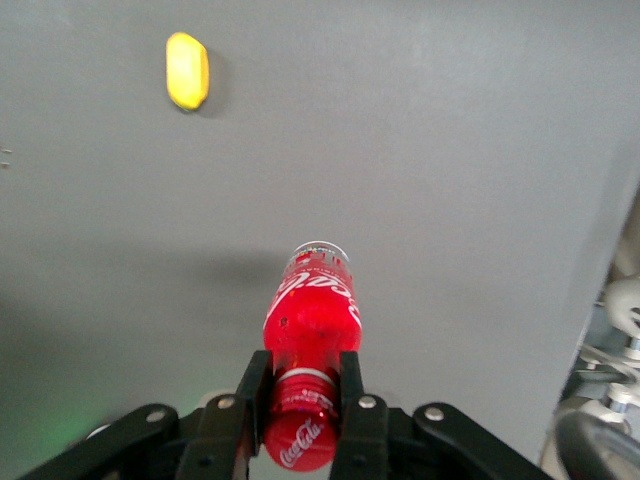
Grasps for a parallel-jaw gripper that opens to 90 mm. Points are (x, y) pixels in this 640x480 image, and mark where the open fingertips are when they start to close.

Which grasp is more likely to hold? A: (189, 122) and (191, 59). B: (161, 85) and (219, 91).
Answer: B

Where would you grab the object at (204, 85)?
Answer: [[160, 68], [222, 79]]

